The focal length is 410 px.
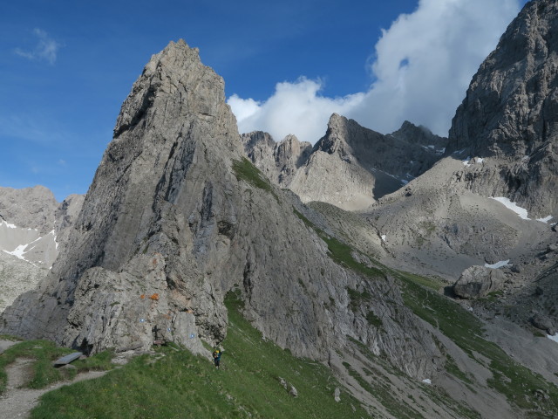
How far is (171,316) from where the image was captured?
30.8 metres

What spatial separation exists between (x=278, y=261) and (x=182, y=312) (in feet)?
130

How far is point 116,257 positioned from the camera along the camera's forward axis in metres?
69.6

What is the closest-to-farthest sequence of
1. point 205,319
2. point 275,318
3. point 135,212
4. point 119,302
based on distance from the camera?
point 119,302 < point 205,319 < point 275,318 < point 135,212

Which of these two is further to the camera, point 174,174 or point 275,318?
point 174,174

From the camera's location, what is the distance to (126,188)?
7894 centimetres

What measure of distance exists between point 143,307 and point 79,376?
8422 mm

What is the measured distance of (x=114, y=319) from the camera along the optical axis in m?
27.3

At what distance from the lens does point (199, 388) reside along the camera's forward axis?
78.3ft

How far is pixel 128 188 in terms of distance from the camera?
7900 cm

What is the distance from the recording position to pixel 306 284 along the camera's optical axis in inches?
2948

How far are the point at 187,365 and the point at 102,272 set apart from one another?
42.9 feet

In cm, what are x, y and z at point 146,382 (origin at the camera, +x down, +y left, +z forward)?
(910, 699, 2141)

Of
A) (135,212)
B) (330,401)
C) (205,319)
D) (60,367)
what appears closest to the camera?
(60,367)

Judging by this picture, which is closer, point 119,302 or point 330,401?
point 119,302

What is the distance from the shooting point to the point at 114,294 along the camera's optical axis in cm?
2950

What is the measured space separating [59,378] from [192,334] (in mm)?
11050

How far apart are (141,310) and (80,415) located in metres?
12.3

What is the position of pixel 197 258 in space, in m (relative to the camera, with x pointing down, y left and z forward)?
(7.62, 12.62, 63.00)

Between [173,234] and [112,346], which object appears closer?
[112,346]

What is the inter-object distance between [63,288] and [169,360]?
65065 mm

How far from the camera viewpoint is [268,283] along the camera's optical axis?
221 feet

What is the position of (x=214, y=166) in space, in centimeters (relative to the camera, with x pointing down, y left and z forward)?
(-842, 1251, 7944)
